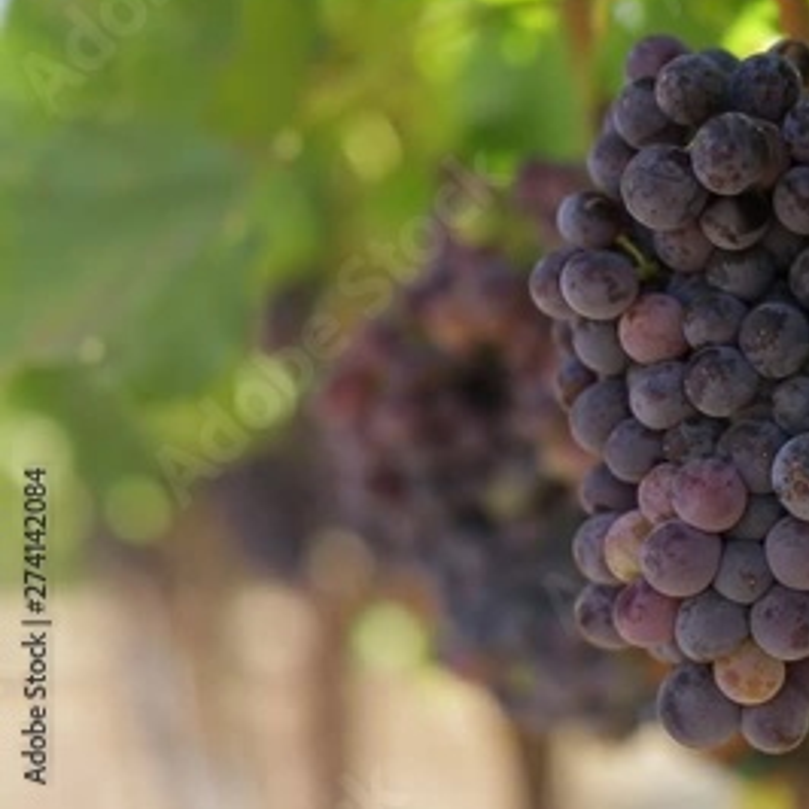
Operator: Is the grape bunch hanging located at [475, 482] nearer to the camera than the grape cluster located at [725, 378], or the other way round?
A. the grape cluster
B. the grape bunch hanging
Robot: A. the grape cluster
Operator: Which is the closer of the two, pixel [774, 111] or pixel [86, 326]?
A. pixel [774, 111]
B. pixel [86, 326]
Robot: A. pixel [774, 111]
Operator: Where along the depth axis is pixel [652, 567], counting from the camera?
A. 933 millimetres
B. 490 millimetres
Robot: B. 490 millimetres
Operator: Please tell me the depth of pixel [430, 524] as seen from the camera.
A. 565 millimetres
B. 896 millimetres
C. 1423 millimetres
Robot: B. 896 millimetres
